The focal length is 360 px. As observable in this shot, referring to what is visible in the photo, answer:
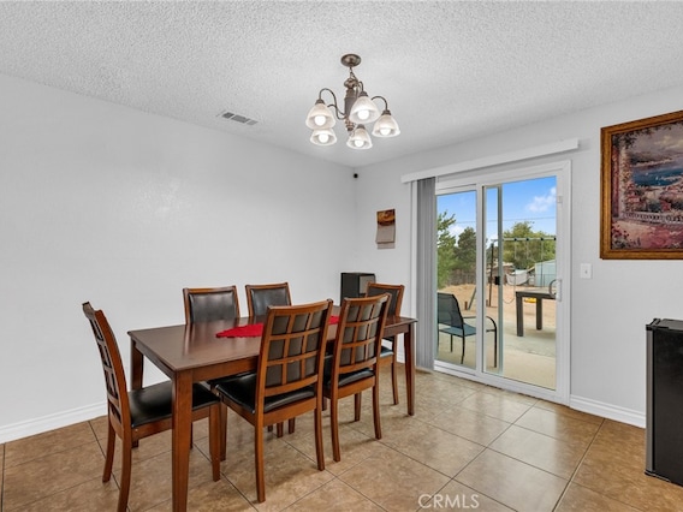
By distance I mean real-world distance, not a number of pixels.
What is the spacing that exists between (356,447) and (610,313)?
2.25 meters

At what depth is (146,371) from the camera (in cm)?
309

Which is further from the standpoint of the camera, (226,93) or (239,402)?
(226,93)

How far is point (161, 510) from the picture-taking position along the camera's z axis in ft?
5.69

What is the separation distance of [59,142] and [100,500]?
7.93 feet

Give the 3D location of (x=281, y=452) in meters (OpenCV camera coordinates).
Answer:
(-0.38, 1.26, 2.27)

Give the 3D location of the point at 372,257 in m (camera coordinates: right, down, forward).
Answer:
(0.40, 0.02, 4.64)

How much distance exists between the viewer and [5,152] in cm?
239

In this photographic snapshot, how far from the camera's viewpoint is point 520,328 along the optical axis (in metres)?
3.48

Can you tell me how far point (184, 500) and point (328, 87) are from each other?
8.56 ft

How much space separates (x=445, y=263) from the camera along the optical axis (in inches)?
158

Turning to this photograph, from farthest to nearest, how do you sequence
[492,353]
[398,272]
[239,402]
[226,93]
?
[398,272] → [492,353] → [226,93] → [239,402]

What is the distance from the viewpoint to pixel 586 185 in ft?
9.78

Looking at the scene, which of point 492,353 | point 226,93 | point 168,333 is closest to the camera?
point 168,333

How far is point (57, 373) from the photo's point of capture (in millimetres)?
2584

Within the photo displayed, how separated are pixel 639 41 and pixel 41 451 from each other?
441 cm

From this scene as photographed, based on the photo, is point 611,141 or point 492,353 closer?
point 611,141

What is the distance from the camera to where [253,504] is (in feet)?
5.88

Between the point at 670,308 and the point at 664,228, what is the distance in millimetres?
572

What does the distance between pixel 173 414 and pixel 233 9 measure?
78.4 inches

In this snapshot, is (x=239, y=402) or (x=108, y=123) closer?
(x=239, y=402)

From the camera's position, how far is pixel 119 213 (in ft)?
9.47

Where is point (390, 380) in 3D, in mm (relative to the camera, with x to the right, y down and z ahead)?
(494, 1269, 3636)
